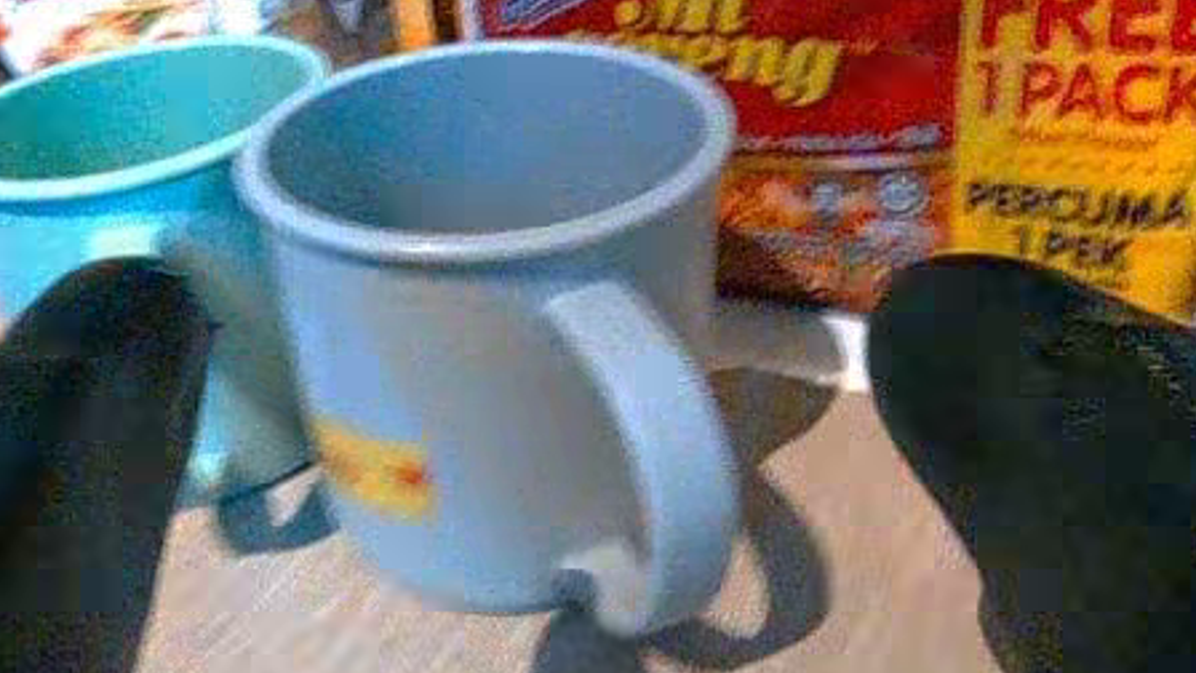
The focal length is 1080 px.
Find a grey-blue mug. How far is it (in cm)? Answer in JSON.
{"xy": [503, 316], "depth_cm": 15.2}
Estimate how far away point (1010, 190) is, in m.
0.22
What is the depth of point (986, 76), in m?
0.21
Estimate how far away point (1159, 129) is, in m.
0.20
